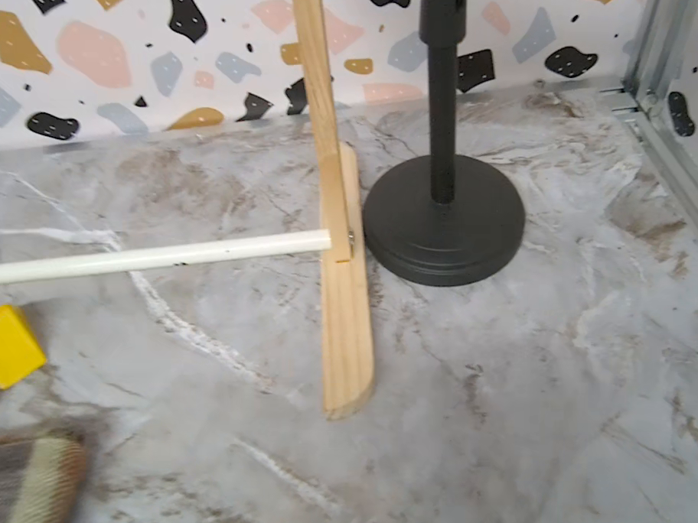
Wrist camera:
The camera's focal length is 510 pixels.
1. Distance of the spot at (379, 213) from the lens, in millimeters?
351 millimeters
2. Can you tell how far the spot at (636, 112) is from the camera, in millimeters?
433 millimeters
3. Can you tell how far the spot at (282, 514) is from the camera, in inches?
9.7 inches
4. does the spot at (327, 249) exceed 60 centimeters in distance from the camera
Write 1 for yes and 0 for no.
0
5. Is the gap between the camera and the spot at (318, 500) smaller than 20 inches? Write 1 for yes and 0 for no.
1
